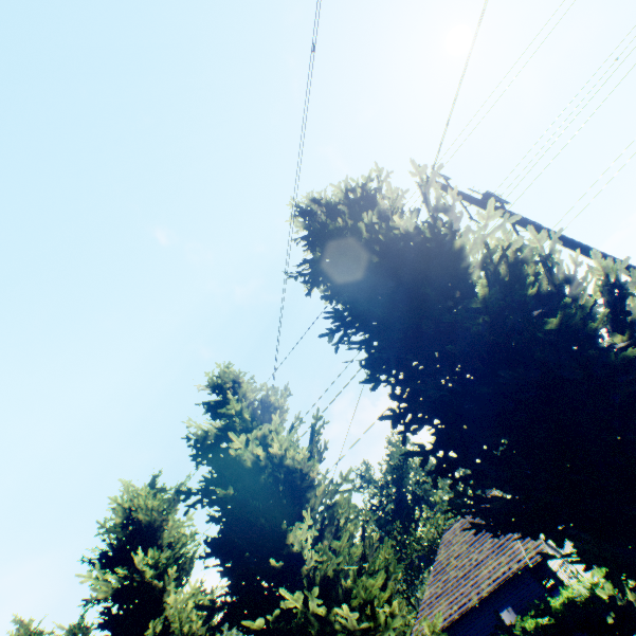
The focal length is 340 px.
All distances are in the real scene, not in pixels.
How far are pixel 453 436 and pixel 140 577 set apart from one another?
946 centimetres

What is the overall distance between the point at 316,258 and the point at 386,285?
4.81 feet

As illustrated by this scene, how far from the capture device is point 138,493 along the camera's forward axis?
11.2m

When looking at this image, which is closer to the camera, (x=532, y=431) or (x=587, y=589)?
(x=532, y=431)

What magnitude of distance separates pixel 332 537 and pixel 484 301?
17.7 ft

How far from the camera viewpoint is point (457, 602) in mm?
21957

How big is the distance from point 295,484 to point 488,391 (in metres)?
5.21

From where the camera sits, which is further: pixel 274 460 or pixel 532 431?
pixel 274 460

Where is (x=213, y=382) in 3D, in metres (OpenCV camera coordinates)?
(-3.06, 1.88, 9.85)

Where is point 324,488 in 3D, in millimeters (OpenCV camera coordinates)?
(138, 3761, 7477)

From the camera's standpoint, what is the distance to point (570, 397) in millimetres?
3544

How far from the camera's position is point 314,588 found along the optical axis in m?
4.89

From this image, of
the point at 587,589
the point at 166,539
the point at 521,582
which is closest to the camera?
the point at 166,539

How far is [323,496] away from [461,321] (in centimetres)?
527

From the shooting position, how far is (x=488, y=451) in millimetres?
4571

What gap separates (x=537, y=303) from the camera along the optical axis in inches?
201

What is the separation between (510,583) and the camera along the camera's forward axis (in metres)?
20.2

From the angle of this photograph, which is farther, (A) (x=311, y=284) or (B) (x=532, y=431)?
(A) (x=311, y=284)

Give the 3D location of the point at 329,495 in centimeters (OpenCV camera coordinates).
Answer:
(26, 397, 756)

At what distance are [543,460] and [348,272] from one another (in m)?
3.85

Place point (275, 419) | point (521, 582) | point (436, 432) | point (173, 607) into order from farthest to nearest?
point (521, 582) > point (173, 607) > point (275, 419) > point (436, 432)

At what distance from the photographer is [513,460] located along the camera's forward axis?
13.9 feet

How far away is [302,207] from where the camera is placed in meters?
8.85
